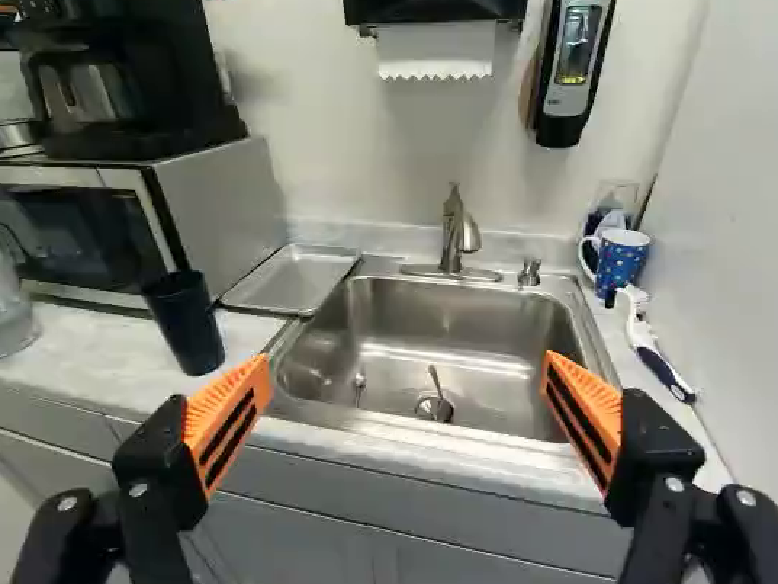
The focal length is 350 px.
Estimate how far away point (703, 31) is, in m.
0.614
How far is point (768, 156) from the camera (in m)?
0.432
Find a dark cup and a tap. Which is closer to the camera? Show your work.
Dark cup: at (179, 297), depth: about 51.5 cm
Tap: at (459, 228), depth: about 65.4 cm
Comparison: 51.5 < 65.4
Answer: dark cup
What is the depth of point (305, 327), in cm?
71.0
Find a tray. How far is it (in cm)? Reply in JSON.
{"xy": [292, 284], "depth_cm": 85.9}
